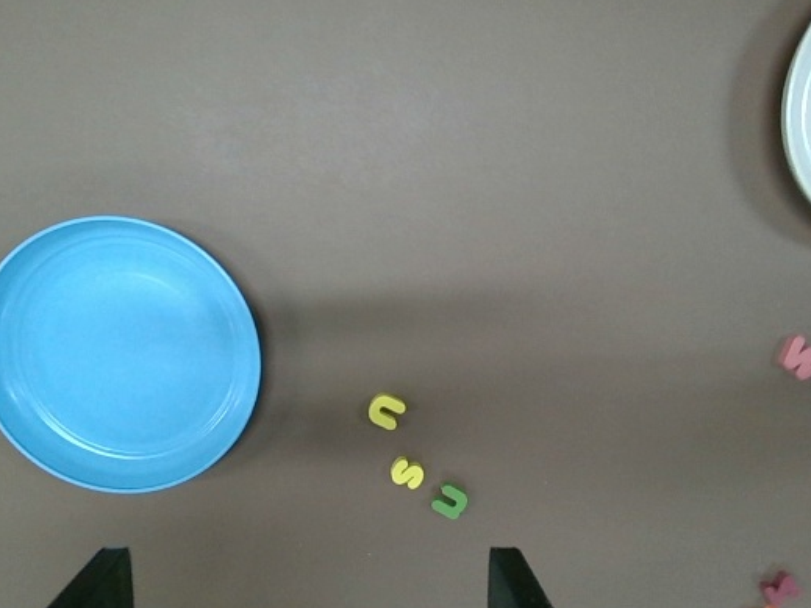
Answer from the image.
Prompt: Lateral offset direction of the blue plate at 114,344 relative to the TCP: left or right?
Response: It's left for the blue plate at 114,344.

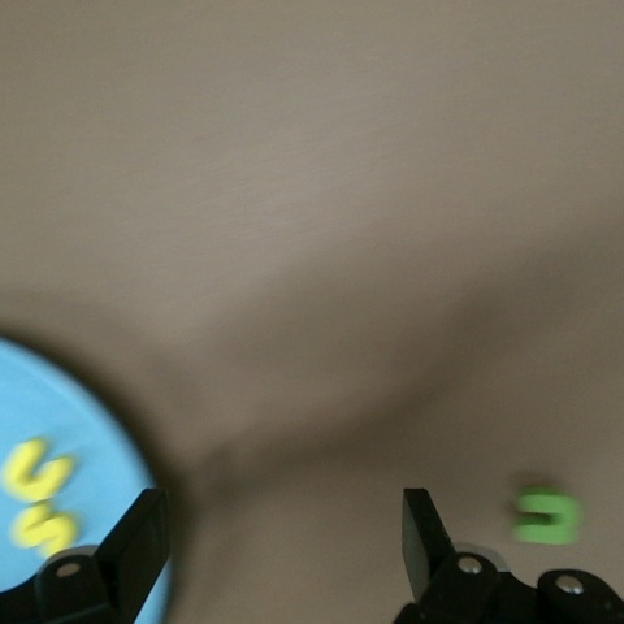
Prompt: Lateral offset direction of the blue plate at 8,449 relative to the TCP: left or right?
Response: It's left for the blue plate at 8,449.

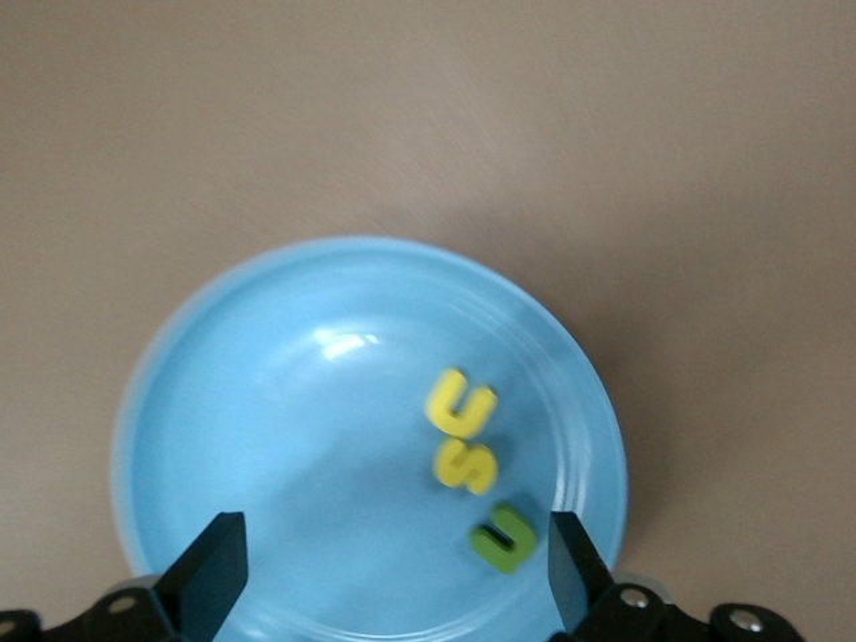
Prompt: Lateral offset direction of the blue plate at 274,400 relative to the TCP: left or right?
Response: It's left for the blue plate at 274,400.

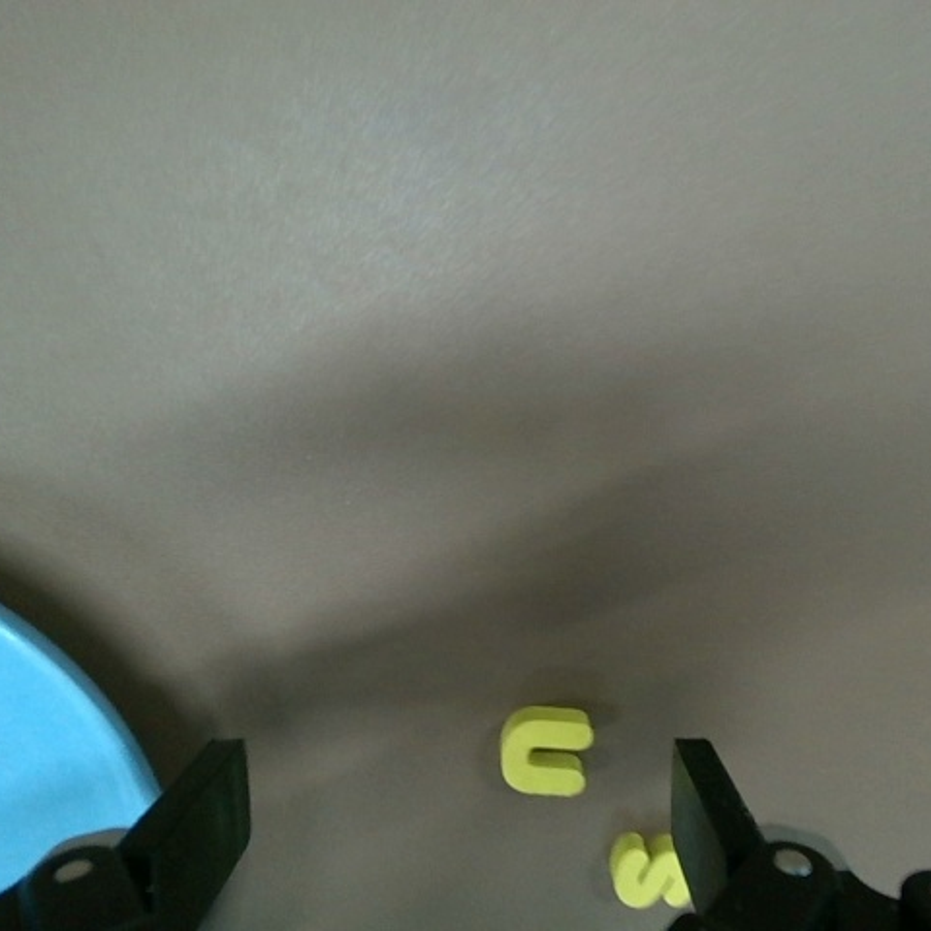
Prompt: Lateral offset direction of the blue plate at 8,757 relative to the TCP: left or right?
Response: It's left for the blue plate at 8,757.

